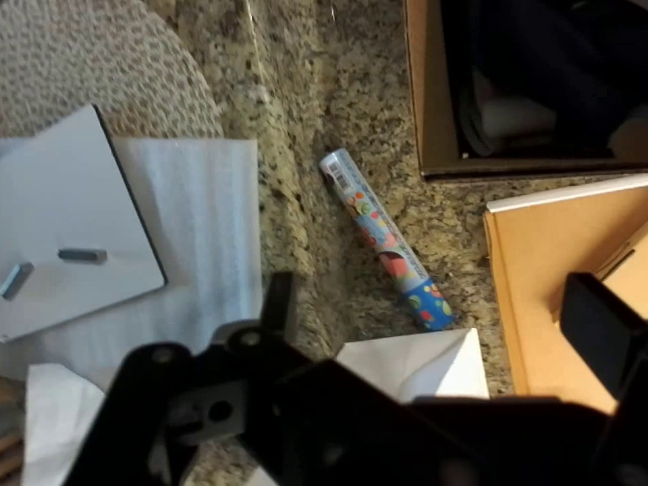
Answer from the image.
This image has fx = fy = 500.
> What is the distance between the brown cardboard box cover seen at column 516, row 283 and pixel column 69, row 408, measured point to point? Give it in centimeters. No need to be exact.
54cm.
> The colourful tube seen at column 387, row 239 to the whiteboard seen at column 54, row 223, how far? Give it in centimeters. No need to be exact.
38cm.
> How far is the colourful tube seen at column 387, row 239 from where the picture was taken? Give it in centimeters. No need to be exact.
54cm.
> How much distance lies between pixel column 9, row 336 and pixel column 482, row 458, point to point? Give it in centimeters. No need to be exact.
73cm.
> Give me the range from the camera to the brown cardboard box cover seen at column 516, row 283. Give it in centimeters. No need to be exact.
52cm.
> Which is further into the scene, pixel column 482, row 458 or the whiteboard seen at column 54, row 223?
The whiteboard seen at column 54, row 223.
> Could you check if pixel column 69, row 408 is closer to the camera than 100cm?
Yep.
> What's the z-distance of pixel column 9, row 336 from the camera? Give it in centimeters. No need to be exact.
66cm.
